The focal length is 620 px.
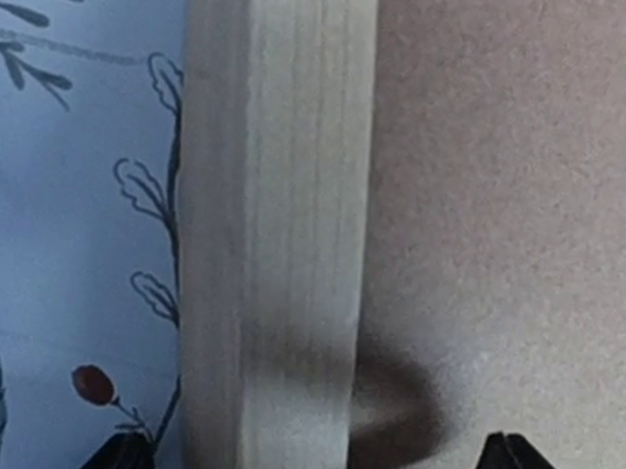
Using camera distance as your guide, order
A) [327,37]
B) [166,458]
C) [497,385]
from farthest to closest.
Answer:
1. [497,385]
2. [166,458]
3. [327,37]

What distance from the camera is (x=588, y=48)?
0.116 m

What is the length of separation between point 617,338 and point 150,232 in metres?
0.114

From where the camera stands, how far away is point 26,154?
0.269ft

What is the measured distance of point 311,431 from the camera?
85 millimetres

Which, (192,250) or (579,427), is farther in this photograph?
(579,427)

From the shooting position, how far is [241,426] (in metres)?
0.079

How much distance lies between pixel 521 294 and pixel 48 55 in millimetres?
97

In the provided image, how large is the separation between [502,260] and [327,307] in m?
0.049

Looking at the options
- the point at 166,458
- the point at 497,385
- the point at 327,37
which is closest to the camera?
the point at 327,37

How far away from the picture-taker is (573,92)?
4.59 inches

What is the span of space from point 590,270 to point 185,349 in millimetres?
89

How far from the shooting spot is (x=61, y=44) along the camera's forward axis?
0.264 ft

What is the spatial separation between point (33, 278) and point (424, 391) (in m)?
0.073

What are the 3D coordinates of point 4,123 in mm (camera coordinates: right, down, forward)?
(-44, -15, 79)

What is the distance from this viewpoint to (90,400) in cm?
9.5

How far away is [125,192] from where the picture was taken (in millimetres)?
91

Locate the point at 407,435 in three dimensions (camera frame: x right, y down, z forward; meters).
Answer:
(0.018, 0.039, 0.116)

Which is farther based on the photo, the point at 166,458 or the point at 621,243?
the point at 621,243

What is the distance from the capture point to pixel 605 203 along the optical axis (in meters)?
0.127

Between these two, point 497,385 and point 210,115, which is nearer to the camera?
point 210,115

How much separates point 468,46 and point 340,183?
0.043 m

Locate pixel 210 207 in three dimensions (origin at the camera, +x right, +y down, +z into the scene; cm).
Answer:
(-1.4, -0.4, 8.2)
